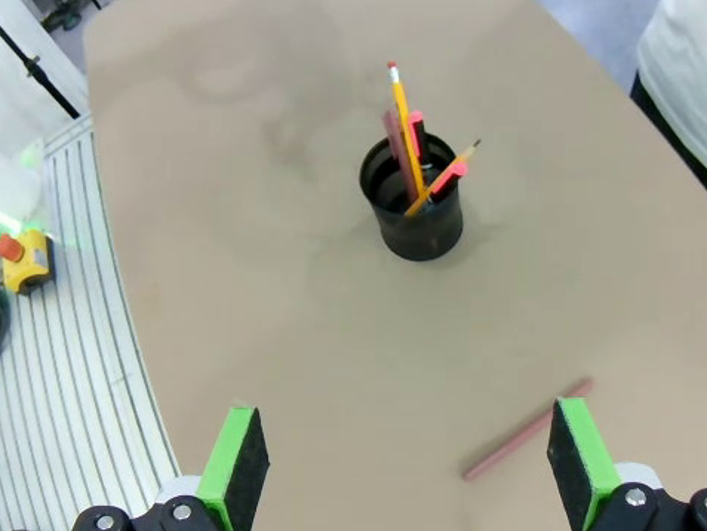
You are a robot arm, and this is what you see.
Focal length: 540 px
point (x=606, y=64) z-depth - 165.2 centimeters.
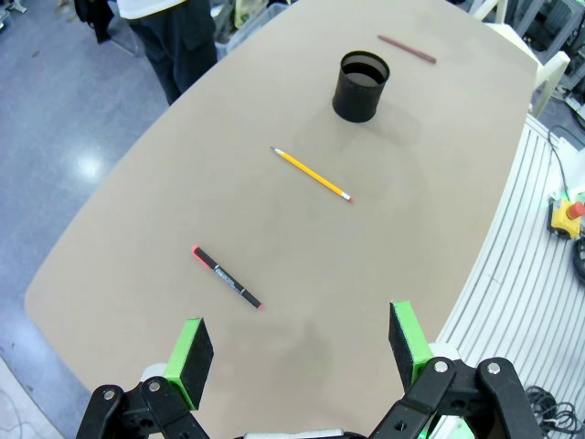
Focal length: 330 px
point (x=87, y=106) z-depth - 171.3 centimeters.
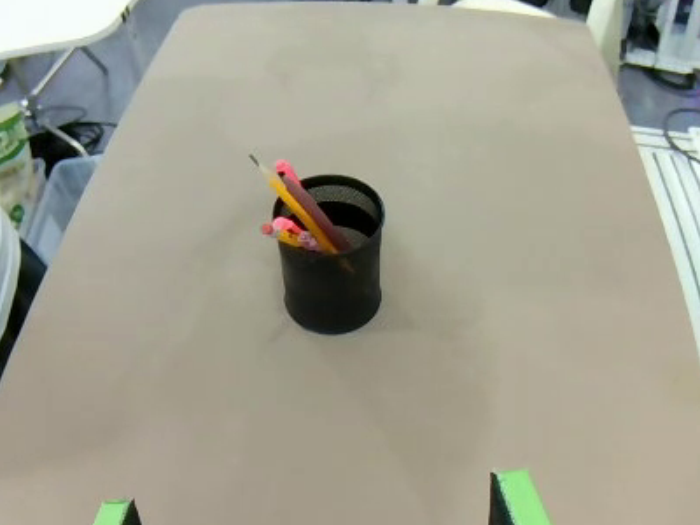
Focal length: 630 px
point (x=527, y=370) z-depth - 49.1 centimeters.
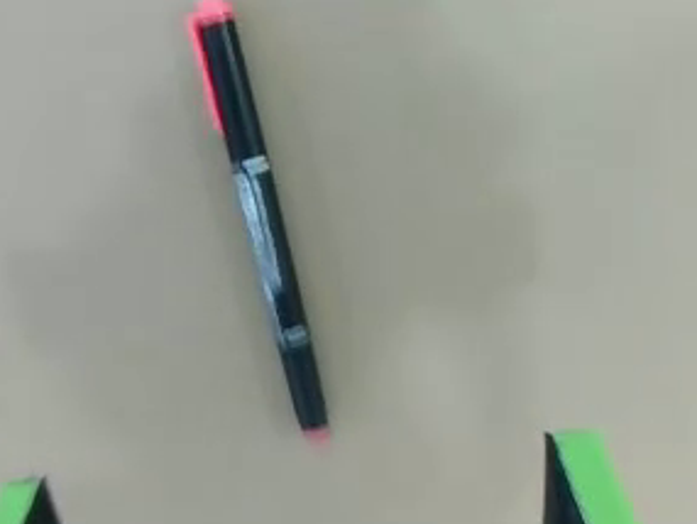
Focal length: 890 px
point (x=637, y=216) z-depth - 27.1 centimeters.
